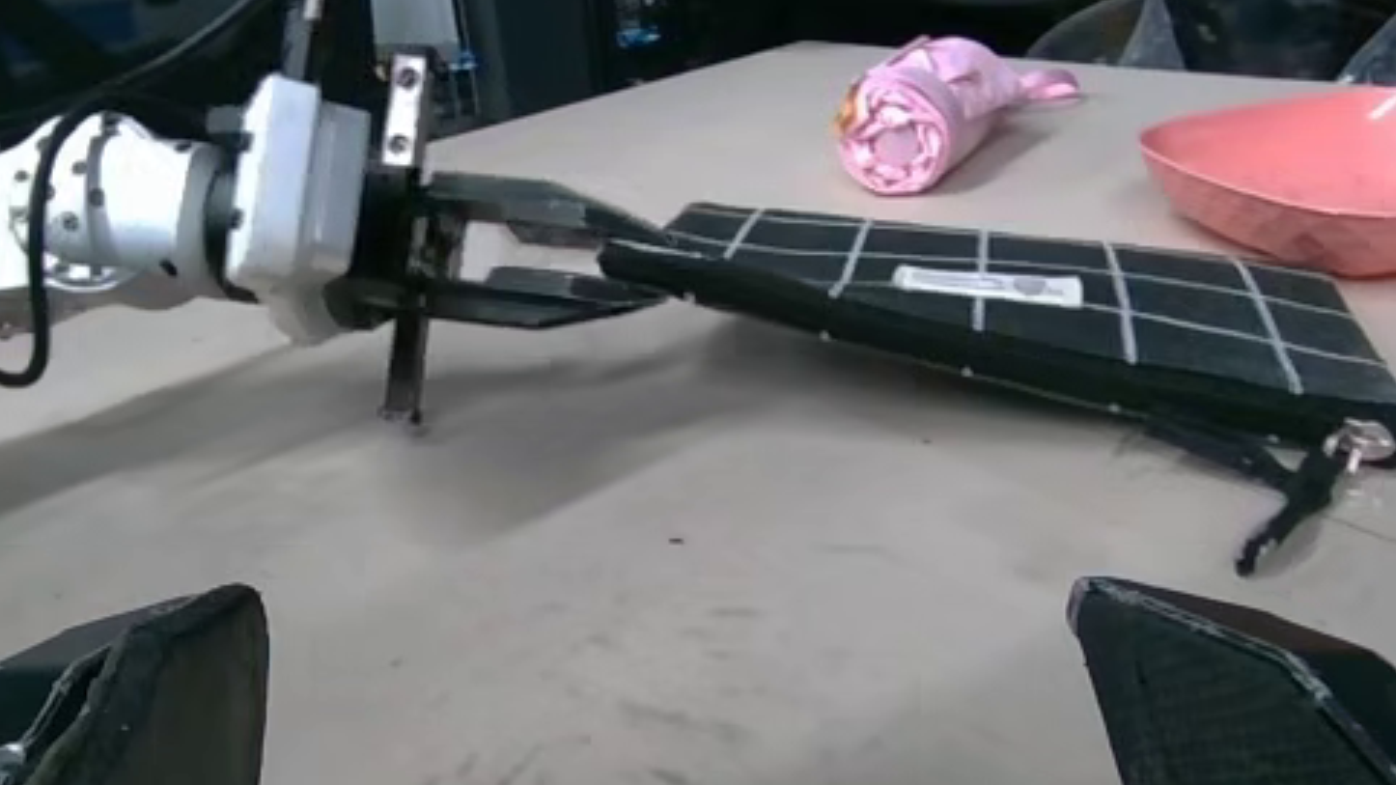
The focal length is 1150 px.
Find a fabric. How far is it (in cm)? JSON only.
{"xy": [919, 114], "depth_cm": 51.2}
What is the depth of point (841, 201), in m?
0.543
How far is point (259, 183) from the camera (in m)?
0.296
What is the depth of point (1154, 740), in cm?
8.9
